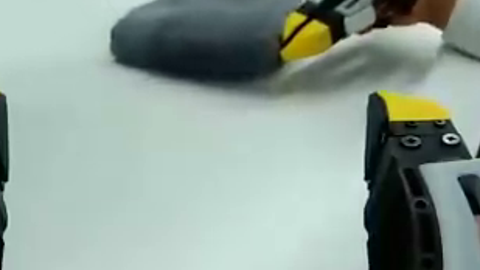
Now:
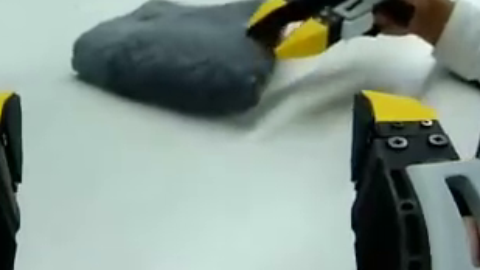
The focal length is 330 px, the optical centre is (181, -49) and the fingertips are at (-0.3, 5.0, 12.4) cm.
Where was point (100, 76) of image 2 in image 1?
[136, 59]
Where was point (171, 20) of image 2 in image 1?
[195, 3]
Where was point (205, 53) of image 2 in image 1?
[229, 31]
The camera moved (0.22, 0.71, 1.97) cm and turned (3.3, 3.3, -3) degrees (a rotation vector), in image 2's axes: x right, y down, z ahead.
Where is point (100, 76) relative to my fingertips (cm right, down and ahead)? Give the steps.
Match in image 1: (136, 59)
Lens distortion: too large to triangulate
Estimated depth ≈ 29.9 cm
Right of the camera ≈ -7.9 cm
Down from the camera ≈ 12.2 cm
Offset = (right, down, depth) − fingertips = (-7.9, 12.2, 29.9) − (-0.3, 5.0, 12.4) = (-7.6, 7.2, 17.5) cm
If I closed now, would that point be between the fingertips? no
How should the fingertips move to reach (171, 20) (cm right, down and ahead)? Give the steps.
Match in image 1: (195, 3)
Lens distortion: small
With the camera's turn undone = (195, 3) rotated by (-3.3, -3.3, 3) degrees = (173, 23)
Disparity in y = 23 − 20 = 3 px, too small to triangulate
Estimated depth ≈ 38.2 cm
Right of the camera = (x − centre x) × depth ÷ focal length = (171 − 181) × 38.2 ÷ 330 = -1.2 cm
Down from the camera = (y − centre y) × depth ÷ focal length = (20 − (-49)) × 38.2 ÷ 330 = 8.0 cm
Offset = (right, down, depth) − fingertips = (-1.2, 8.0, 38.2) − (-0.3, 5.0, 12.4) = (-0.9, 3.0, 25.8) cm
If I closed now, would that point be between the fingertips? no
